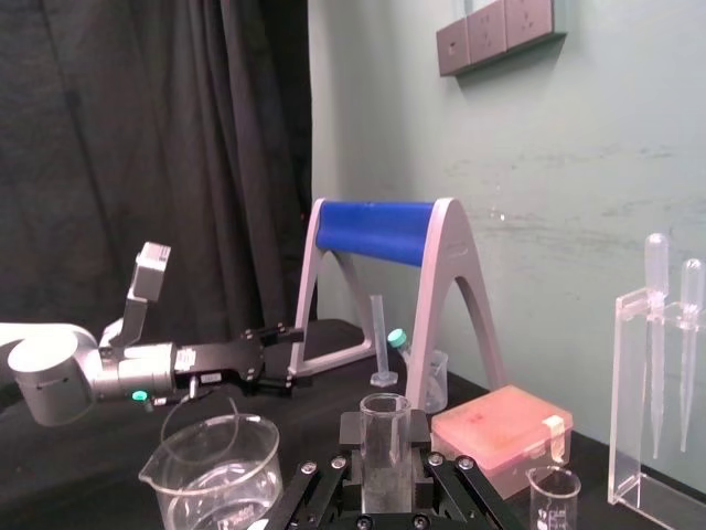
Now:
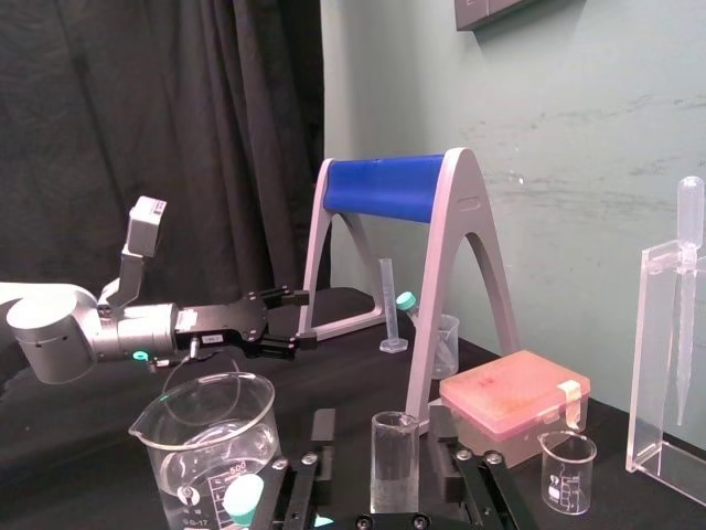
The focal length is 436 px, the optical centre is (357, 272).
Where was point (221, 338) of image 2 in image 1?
[219, 377]
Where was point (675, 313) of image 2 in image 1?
[647, 354]
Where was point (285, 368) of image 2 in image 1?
[280, 404]
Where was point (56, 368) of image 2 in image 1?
[55, 409]
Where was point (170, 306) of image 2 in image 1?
[169, 346]
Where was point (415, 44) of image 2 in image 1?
[400, 86]
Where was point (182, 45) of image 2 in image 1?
[174, 81]
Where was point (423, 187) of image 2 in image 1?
[413, 232]
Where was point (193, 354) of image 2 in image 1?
[193, 394]
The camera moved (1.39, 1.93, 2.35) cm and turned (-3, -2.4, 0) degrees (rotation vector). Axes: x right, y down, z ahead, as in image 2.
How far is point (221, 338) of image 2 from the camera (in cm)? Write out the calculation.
Same point in image 1: (219, 377)
Lens distortion: small
Without the rotation = (219, 377) rotated by (3, 2.4, 0) degrees = (240, 352)
Parallax in x = 240 - 221 = 19 px
Pixels from centre = 240 - 357 = -117 px
Depth = (focal length * move right - pixels from centre * move ahead) / parallax = (436 * 1.39 - (-117) * 2.35) / 19 = (606.04 - (-274.95)) / 19 = 880.99 / 19 = 46.4 cm
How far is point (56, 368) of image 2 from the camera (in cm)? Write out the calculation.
Same point in image 1: (55, 409)
Lens distortion: small
Without the rotation = (55, 409) rotated by (3, 2.4, 0) degrees = (85, 381)
Parallax in x = 85 - 56 = 29 px
Pixels from centre = 85 - 357 = -272 px
Depth = (focal length * move right - pixels from centre * move ahead) / parallax = (436 * 1.39 - (-272) * 2.35) / 29 = (606.04 - (-639.2)) / 29 = 1245.24 / 29 = 42.9 cm
